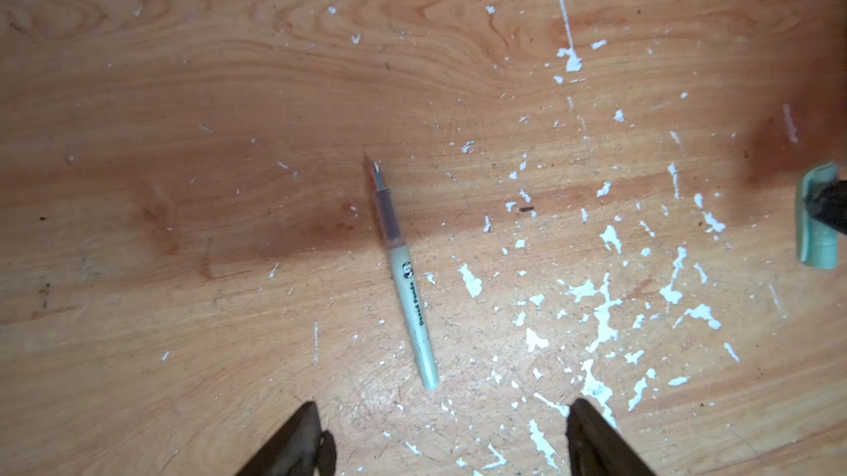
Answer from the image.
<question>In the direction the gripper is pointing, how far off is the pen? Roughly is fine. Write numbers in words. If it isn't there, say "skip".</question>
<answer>four inches</answer>
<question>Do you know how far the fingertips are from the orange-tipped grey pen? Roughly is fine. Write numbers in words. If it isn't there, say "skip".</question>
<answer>skip</answer>
